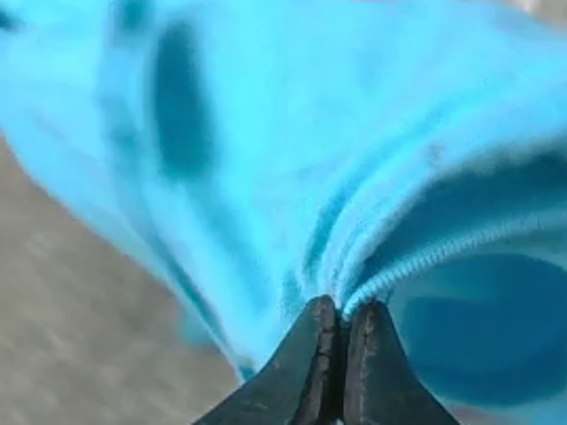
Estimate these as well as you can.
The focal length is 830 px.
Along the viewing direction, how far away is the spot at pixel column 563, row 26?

447 millimetres

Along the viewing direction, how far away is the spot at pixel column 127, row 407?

543 millimetres

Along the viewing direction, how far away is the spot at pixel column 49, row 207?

637 millimetres

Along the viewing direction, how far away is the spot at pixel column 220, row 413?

94 millimetres

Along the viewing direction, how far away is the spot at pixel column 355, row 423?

88 millimetres

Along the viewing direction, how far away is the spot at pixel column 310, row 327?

126 millimetres

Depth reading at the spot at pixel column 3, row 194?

671 millimetres

